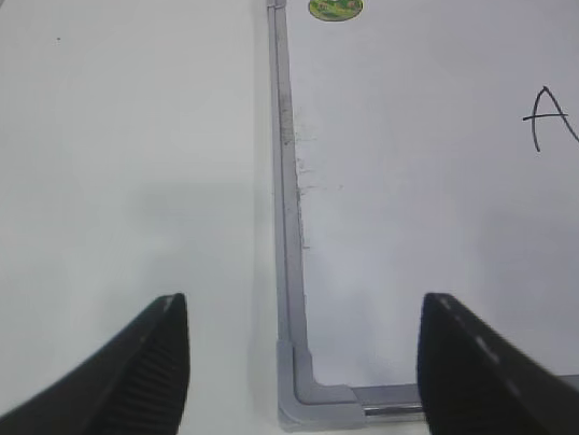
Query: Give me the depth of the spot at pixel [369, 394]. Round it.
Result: Roughly 0.30 meters from the viewpoint.
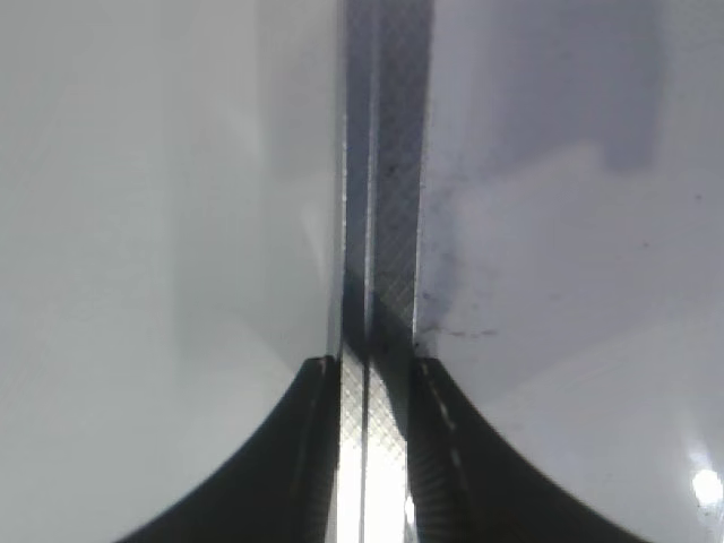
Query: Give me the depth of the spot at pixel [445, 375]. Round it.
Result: Roughly 0.11 meters from the viewpoint.
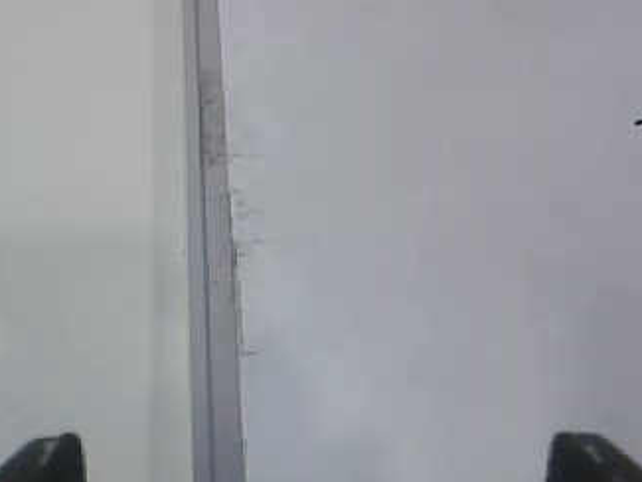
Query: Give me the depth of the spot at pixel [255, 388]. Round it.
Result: Roughly 0.35 meters from the viewpoint.
